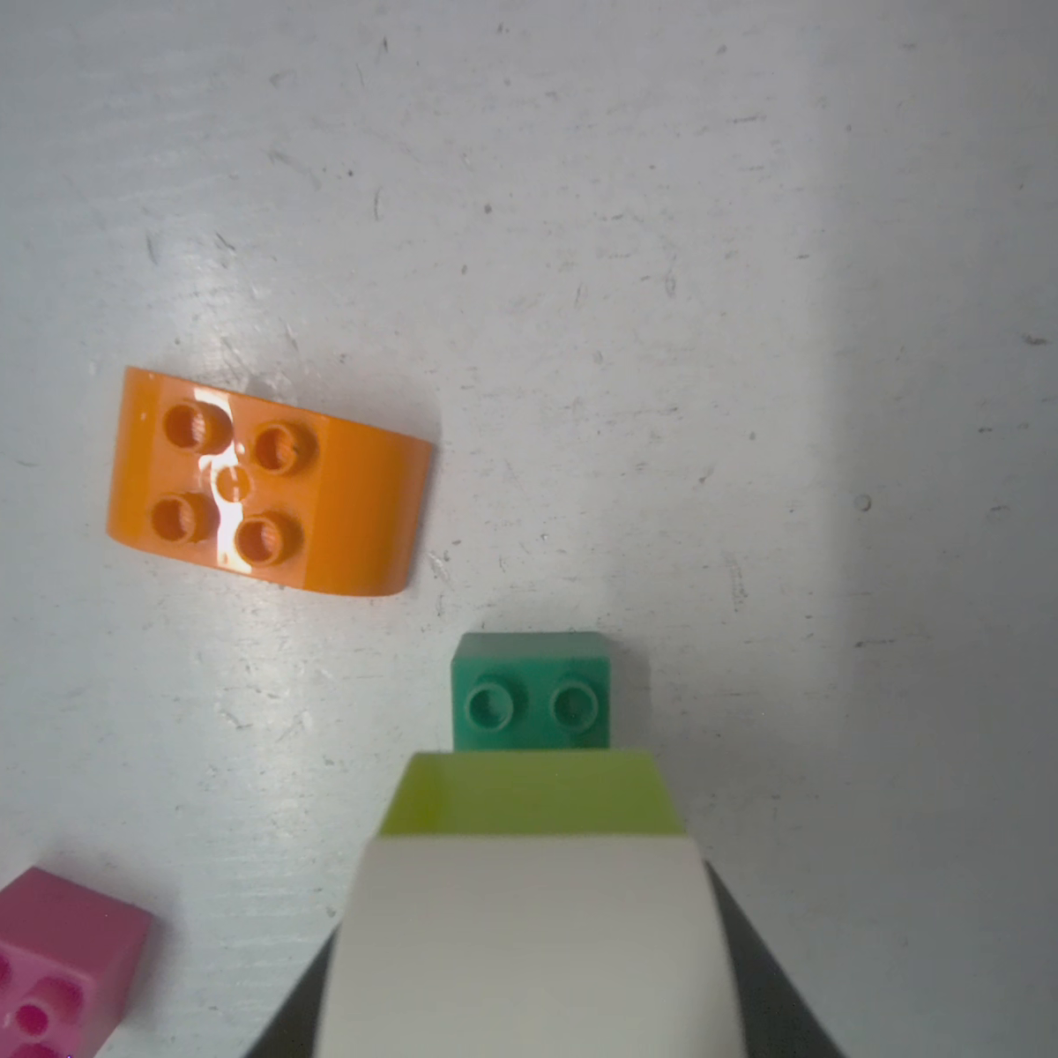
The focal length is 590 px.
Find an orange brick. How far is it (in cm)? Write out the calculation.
Position in the image: (266, 481)
Endpoints: (116, 453), (417, 527)
Span in pixels = sqrt((417 - 116)^2 + (527 - 453)^2) = 310 px
Physical span: about 6.1 cm
Depth = focal length * physical span / span in pixels = 590 * 6.1 / 310 = 11.6 cm
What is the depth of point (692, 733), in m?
0.136
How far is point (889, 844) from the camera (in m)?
0.139
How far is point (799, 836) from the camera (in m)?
0.139
